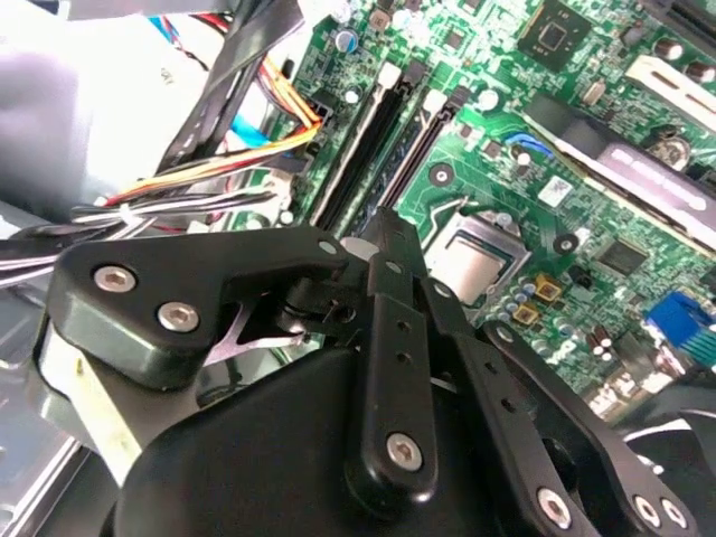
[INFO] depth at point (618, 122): 19.3 centimeters.
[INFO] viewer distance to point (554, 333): 25.5 centimeters.
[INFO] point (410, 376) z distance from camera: 7.9 centimeters.
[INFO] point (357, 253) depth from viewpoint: 13.5 centimeters.
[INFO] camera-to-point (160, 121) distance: 22.4 centimeters.
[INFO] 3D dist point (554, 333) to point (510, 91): 14.1 centimeters.
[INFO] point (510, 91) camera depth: 19.0 centimeters.
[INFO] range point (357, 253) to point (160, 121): 15.1 centimeters.
